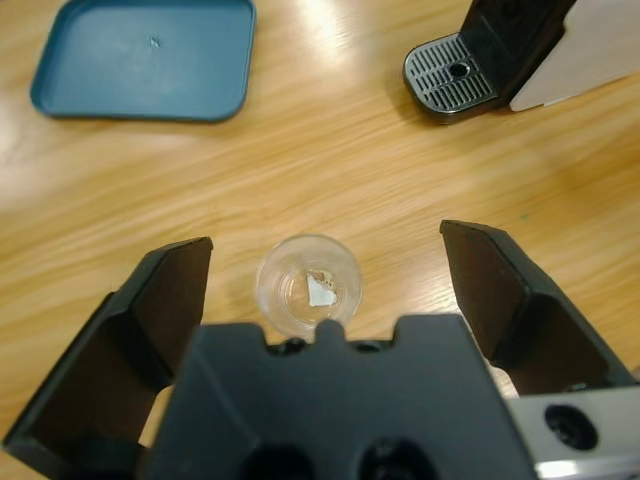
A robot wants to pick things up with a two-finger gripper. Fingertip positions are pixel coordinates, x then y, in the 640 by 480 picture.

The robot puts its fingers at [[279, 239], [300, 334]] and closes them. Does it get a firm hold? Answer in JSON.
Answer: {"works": true}

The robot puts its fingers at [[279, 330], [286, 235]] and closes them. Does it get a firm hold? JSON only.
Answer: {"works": true}

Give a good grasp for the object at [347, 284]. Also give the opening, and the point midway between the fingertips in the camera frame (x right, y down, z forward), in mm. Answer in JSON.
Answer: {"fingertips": [[286, 331], [297, 234]], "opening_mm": 90, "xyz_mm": [-32, 20, 273]}

